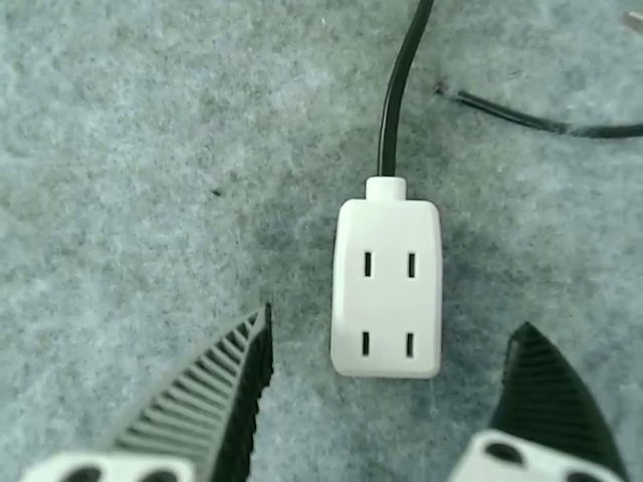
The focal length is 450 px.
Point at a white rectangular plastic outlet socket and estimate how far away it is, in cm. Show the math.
Pixel: (387, 286)
Endpoints: (384, 376), (390, 177)
Size in pixels = sqrt((390 - 384)^2 + (376 - 177)^2) = 199 px
Actual size: about 5.2 cm
Distance from the camera = focal length * actual size / size in pixels = 450 * 5.2 / 199 = 11.8 cm
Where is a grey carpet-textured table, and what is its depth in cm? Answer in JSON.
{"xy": [131, 151], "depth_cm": 14.7}
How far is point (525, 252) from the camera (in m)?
0.14
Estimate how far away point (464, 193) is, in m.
0.14
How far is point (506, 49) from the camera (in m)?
0.14
